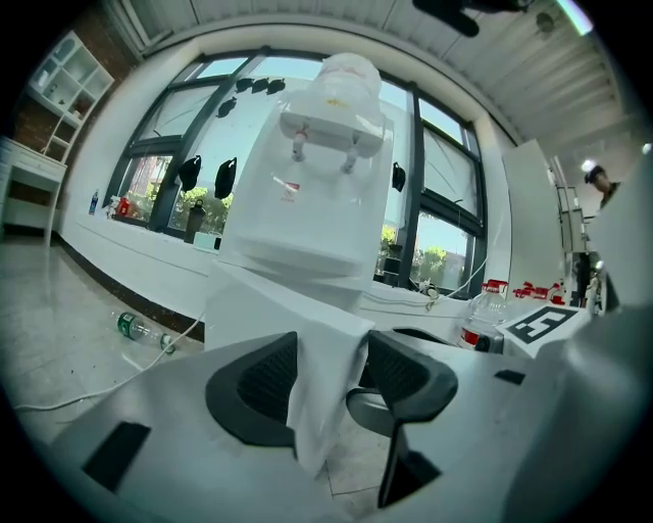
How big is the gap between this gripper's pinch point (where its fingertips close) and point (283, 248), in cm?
16.4

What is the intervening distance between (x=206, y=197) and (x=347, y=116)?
0.99 m

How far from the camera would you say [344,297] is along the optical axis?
31.4 centimetres

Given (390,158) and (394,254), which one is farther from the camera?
(394,254)

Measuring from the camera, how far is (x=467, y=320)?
608 mm

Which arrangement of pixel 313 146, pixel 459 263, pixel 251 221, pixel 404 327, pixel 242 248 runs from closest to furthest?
pixel 242 248 < pixel 251 221 < pixel 313 146 < pixel 404 327 < pixel 459 263

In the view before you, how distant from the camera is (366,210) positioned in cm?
30.5

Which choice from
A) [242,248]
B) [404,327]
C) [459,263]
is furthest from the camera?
[459,263]

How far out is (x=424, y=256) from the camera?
1.07 meters

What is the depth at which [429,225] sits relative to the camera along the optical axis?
1067mm

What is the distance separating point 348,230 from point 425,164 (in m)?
1.22

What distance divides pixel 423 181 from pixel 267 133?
3.676 feet

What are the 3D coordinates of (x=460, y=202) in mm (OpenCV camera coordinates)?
(1127, -492, 1057)

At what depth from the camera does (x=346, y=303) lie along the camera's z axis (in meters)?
0.32

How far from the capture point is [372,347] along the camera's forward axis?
0.09 meters

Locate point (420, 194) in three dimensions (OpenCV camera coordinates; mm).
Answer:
(640, -462, 957)

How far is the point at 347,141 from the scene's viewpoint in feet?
0.97

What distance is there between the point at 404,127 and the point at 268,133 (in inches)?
55.67

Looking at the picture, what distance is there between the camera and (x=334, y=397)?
8.7cm

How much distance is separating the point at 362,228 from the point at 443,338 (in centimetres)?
80.9

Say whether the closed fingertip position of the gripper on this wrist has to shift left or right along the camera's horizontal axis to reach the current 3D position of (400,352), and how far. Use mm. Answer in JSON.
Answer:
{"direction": "right", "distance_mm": 26}

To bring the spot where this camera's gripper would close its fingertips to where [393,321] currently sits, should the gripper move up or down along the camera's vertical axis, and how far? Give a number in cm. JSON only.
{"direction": "down", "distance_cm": 21.7}

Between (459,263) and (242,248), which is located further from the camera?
(459,263)

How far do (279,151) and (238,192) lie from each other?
0.13 m

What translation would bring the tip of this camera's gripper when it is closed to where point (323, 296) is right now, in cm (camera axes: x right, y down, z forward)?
(-2.1, 1.9, 18.2)

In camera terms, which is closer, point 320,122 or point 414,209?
point 320,122

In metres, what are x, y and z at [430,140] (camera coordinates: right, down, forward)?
(0.883, -1.060, 1.023)
